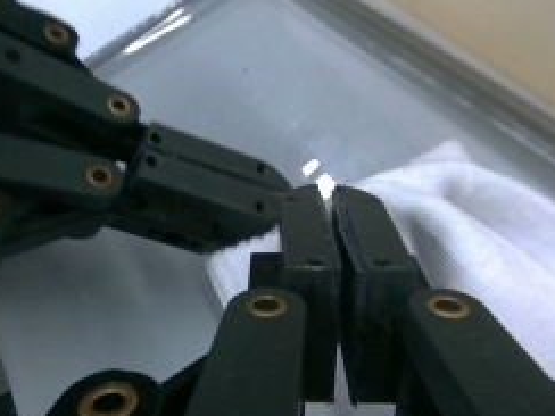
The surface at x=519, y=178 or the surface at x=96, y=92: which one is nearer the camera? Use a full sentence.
Checking the surface at x=519, y=178 against the surface at x=96, y=92, the one with less depth is the surface at x=96, y=92.
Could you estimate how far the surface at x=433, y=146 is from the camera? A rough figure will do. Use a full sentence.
In this image, the depth of the surface at x=433, y=146 is roughly 16 centimeters.
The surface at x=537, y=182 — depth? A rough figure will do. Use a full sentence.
The surface at x=537, y=182 sits 14 centimeters from the camera.
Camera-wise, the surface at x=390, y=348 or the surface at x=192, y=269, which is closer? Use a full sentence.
Weighing the surface at x=390, y=348 against the surface at x=192, y=269 for camera distance, the nearer is the surface at x=390, y=348.
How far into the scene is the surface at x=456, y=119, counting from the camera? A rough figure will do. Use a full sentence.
As far as I can tell, the surface at x=456, y=119 is 16 centimeters from the camera.
